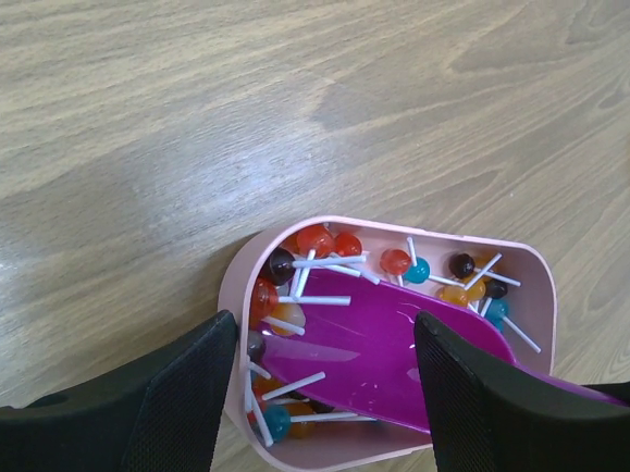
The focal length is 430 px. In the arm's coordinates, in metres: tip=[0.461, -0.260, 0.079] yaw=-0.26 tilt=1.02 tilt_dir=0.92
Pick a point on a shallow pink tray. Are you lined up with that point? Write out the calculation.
Shallow pink tray: at (340, 445)
Spot straight below the gripper: (279, 312)
Offset right in the picture ≈ 0.028 m
Offset up in the picture ≈ -0.061 m
Picture right, in the arm's axes = (cos(yaw), sin(yaw)) = (cos(-0.26), sin(-0.26)) = (0.966, -0.257)
Picture up, in the arm's axes = (-sin(yaw), cos(yaw)) = (0.257, 0.966)
Move = offset right × picture right + offset up × picture up = 0.028 × (0.966, -0.257) + (-0.061) × (0.257, 0.966) = (0.011, -0.066) m
Goal = tip + move = (0.461, -0.260) + (0.011, -0.066) = (0.472, -0.326) m
Length of the move = √(0.011² + (-0.066)²) = 0.067 m
Lined up (within 0.02 m)? 0.067 ≥ 0.02, so no
